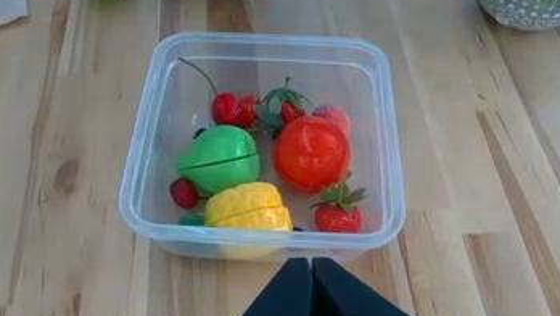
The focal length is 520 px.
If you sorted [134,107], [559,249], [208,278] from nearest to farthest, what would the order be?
[208,278] < [559,249] < [134,107]

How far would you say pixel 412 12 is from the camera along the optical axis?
1.707 ft

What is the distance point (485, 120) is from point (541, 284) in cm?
14.5

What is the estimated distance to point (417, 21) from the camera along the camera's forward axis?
0.511 meters

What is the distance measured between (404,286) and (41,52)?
1.215 feet

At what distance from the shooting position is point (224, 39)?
0.391 metres

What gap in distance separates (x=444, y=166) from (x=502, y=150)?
5.2cm

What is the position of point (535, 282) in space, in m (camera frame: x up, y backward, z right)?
(-0.085, -0.355, 0.173)

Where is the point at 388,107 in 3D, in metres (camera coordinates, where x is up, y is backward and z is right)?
(0.035, -0.369, 0.075)

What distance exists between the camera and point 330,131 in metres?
0.372

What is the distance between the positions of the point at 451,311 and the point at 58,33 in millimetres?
411

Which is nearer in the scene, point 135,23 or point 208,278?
point 208,278

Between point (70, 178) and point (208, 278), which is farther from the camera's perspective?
point (70, 178)

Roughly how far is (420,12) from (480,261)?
265mm

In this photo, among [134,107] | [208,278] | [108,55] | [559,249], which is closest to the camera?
[208,278]

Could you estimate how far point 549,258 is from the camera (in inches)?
14.40

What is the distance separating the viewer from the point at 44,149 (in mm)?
406

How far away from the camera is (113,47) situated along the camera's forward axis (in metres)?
0.476

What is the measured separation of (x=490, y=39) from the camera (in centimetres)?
50.0

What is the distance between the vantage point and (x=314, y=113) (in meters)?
0.409

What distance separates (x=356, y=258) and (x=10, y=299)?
0.233 metres

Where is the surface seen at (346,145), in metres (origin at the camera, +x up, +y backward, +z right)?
(0.008, -0.375, 0.047)

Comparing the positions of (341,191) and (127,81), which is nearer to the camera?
(341,191)
